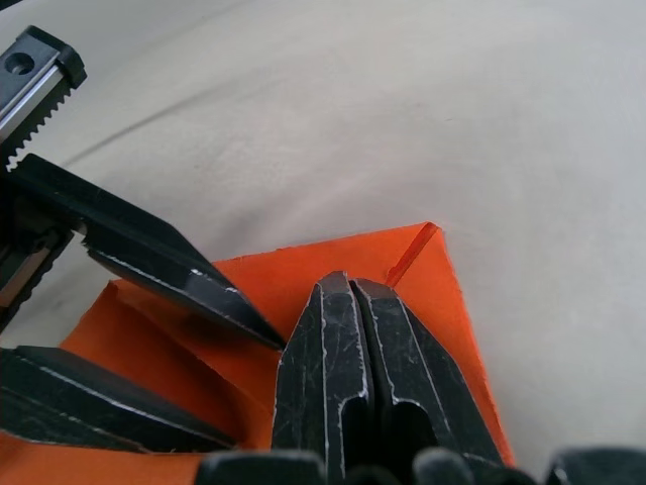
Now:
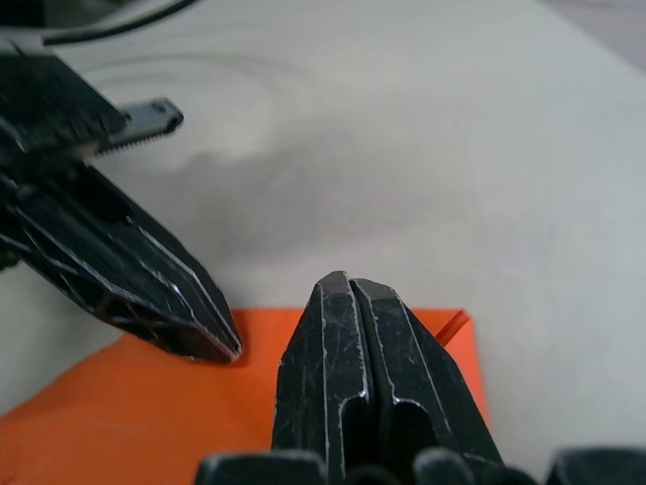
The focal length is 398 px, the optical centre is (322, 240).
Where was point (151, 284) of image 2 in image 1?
moved
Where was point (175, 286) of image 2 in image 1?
moved
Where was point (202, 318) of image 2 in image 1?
moved
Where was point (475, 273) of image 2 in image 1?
[422, 183]
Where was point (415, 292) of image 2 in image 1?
[361, 219]
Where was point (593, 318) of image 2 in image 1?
[559, 189]
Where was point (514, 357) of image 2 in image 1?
[478, 251]
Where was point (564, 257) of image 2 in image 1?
[515, 140]
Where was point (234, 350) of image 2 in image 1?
moved
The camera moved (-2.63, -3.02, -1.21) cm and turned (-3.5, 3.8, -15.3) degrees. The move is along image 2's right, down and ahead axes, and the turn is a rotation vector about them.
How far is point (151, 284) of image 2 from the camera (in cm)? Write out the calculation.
In image 1: it moved, so can't triangulate
Depth by eye ≈ 11.4 cm
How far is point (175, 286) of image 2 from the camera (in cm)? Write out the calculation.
In image 1: it moved, so can't triangulate
Depth by eye ≈ 11.7 cm
